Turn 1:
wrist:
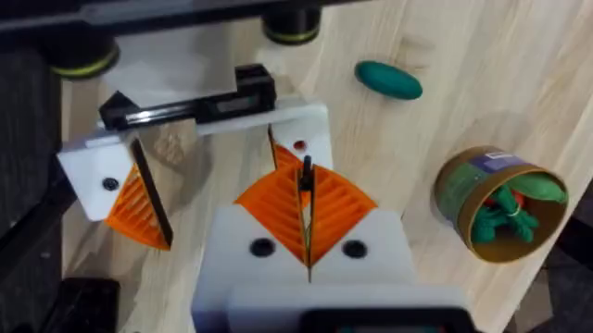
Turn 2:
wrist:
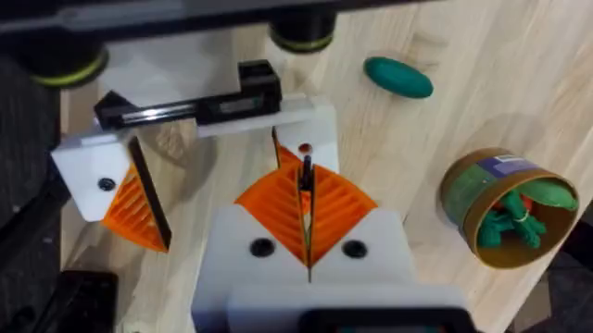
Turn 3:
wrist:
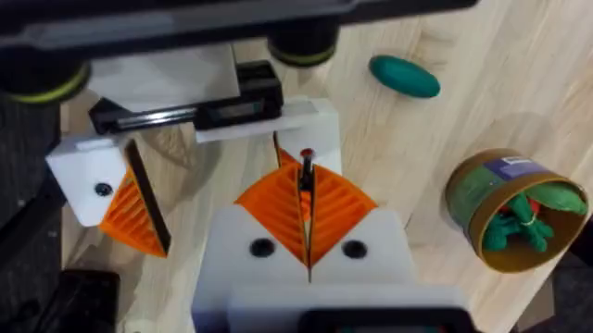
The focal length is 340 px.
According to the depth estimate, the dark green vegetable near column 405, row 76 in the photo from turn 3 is 37.2 cm from the camera.
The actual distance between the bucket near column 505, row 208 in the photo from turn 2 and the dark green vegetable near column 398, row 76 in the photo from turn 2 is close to 23.2 cm.
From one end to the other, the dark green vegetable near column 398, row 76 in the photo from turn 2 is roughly 8.9 cm.
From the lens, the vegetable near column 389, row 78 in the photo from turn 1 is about 39.6 cm away.
